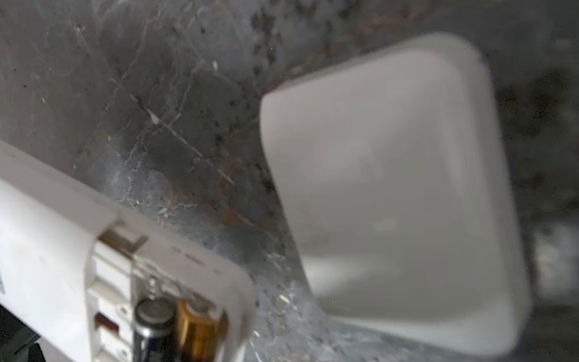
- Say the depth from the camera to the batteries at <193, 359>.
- 8.0cm
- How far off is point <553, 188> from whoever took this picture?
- 7.0cm
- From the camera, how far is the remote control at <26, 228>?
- 8.2cm
